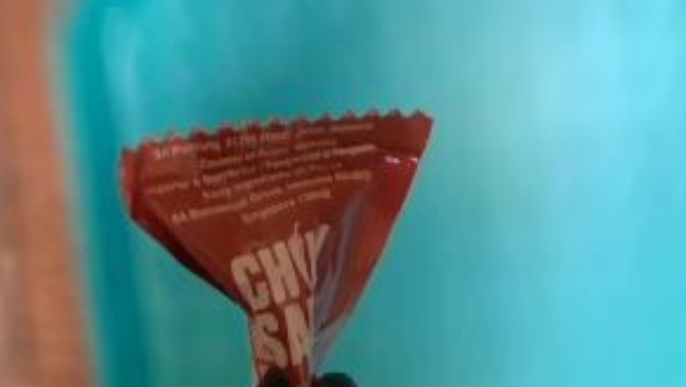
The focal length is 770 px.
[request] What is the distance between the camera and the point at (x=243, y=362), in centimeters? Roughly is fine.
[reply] 25 cm
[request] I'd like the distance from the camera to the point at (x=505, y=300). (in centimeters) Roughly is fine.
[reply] 24 cm
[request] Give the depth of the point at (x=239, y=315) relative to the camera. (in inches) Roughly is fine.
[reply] 10 in
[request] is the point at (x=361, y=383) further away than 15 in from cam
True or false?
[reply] false
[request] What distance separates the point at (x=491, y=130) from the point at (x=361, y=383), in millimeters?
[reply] 90 mm
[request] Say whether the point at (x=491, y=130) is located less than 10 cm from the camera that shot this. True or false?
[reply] false
